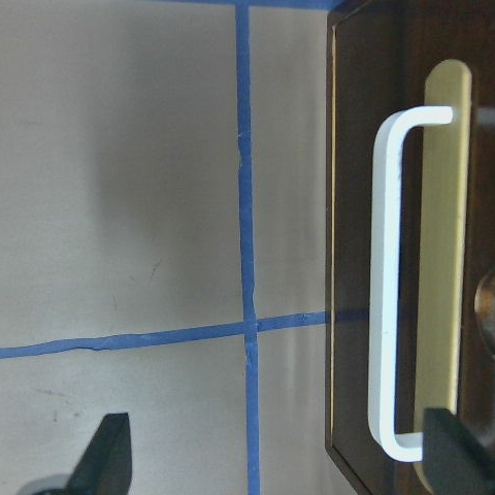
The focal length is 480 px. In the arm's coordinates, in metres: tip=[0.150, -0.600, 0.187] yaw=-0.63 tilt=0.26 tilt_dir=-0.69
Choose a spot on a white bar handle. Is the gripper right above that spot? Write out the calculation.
White bar handle: at (402, 448)
Where the gripper would land: (185, 295)
Error right in the picture: about 0.082 m
Error up in the picture: about -0.049 m
Picture right, in the arm's axes = (cos(yaw), sin(yaw)) = (cos(-0.63), sin(-0.63)) = (0.808, -0.589)
Picture up, in the arm's axes = (-sin(yaw), cos(yaw)) = (0.589, 0.808)
Move = error right * picture right + error up * picture up = 0.082 * (0.808, -0.589) + (-0.049) * (0.589, 0.808) = (0.037, -0.088) m
Target = tip + move = (0.150, -0.600) + (0.037, -0.088) = (0.187, -0.688) m
Distance to move = sqrt(0.037^2 + (-0.088)^2) = 0.095 m
Lined up (within 0.02 m)? 0.095 >= 0.02, so no
